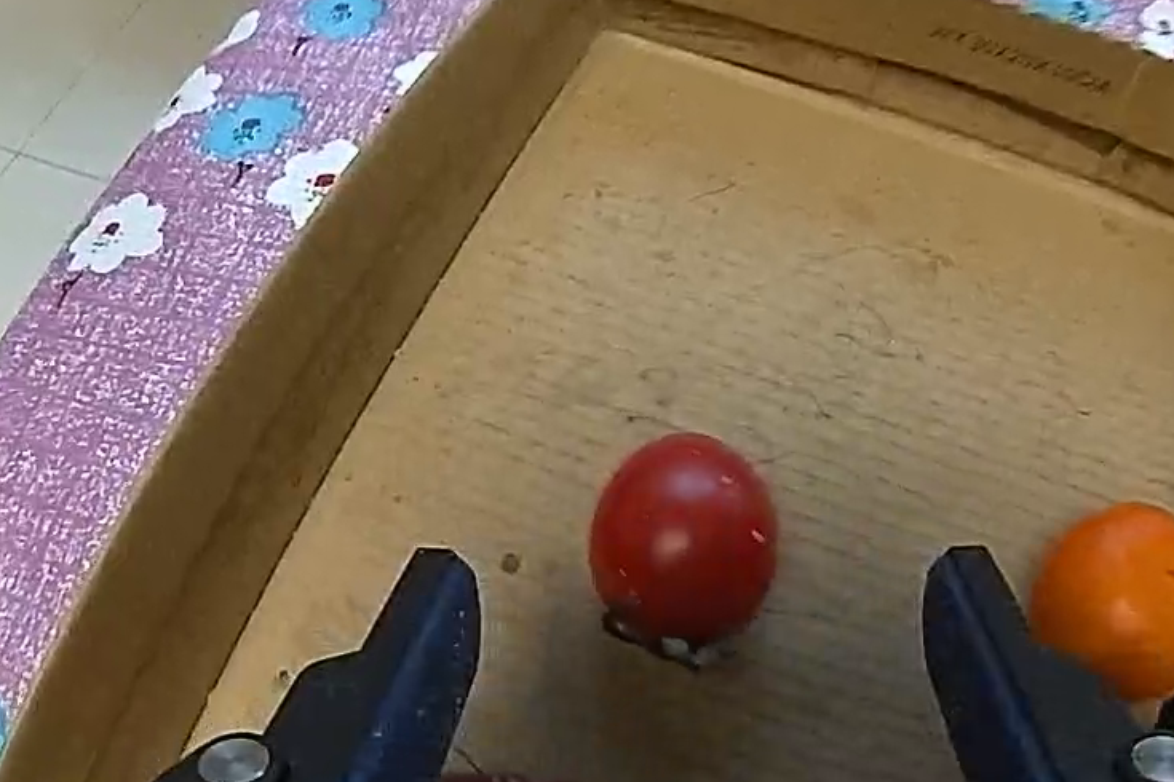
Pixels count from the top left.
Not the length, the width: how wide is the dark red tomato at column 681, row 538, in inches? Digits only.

1

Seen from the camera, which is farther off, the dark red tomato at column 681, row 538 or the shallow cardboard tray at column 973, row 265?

shallow cardboard tray

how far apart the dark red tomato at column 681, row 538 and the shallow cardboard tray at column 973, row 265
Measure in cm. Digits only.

10

